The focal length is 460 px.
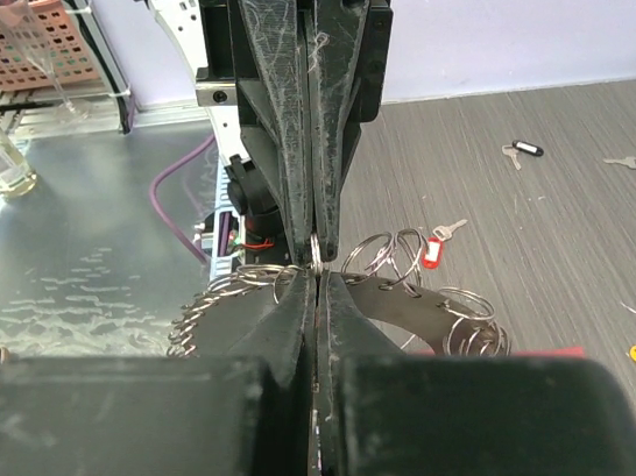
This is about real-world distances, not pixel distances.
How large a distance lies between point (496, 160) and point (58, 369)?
73.5 centimetres

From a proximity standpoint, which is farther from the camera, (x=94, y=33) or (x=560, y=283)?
(x=94, y=33)

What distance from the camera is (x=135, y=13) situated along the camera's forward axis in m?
0.684

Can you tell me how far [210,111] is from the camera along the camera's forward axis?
0.504 m

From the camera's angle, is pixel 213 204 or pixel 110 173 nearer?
pixel 213 204

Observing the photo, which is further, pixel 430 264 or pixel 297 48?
pixel 430 264

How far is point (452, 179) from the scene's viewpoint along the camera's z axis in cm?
67.9

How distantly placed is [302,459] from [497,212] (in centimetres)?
62.8

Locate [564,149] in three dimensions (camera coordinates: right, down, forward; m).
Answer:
(0.384, -0.138, 0.699)

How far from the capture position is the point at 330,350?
0.083m

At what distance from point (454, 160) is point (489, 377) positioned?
70.9 centimetres

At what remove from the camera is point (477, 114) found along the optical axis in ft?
2.497

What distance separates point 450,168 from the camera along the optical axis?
692mm

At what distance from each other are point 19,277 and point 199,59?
401mm

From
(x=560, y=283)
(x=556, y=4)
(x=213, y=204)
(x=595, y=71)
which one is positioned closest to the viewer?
(x=560, y=283)

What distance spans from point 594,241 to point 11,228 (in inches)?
32.58

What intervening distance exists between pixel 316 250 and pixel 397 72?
0.753 meters

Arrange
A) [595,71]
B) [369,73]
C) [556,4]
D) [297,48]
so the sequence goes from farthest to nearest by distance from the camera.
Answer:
[595,71] > [556,4] > [369,73] > [297,48]

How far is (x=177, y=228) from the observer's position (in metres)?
0.658

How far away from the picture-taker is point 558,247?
1.956ft

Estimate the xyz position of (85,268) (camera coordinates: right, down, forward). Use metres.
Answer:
(-0.318, 0.041, 0.628)

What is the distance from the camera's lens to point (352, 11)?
138 millimetres

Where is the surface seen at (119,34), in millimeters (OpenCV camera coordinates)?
(-312, -321, 710)
